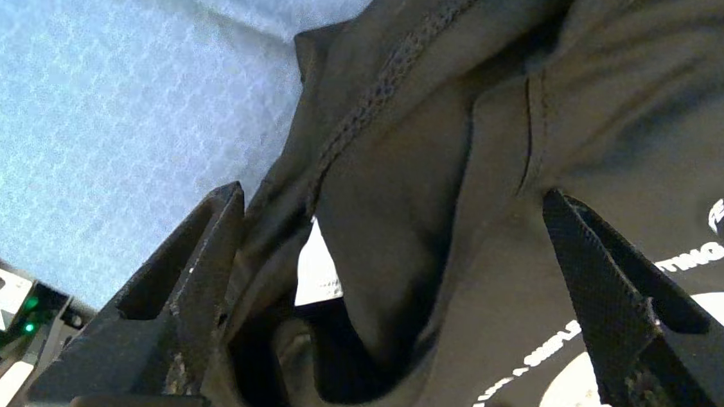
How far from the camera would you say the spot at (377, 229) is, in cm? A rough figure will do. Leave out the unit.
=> 12
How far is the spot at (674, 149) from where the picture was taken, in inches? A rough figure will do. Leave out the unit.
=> 4
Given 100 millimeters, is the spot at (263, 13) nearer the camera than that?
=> nope
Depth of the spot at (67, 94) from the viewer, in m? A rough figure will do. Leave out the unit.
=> 0.13
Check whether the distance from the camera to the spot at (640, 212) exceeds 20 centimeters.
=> nope
